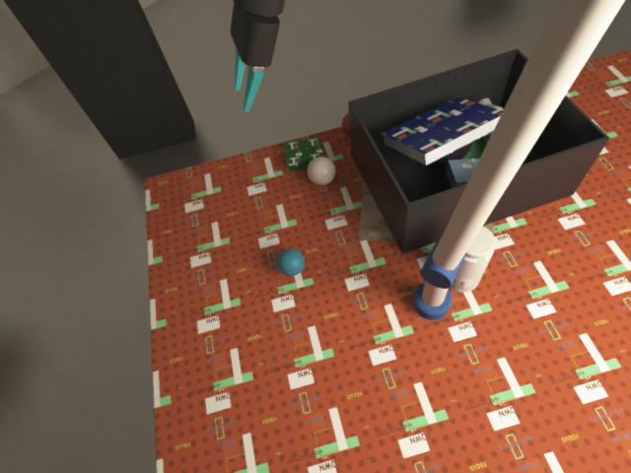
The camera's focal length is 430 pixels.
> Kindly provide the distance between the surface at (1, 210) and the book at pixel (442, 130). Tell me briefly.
Roughly 206.3cm.
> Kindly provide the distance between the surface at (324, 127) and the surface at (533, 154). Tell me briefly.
Roughly 119.8cm.
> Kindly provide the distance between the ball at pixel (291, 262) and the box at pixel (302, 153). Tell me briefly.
Roughly 31.8cm.
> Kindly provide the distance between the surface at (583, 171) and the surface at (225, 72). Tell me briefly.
Roughly 199.1cm.
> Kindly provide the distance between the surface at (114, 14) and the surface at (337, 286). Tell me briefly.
Roughly 137.0cm.
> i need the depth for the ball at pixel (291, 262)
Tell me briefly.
85.0cm.
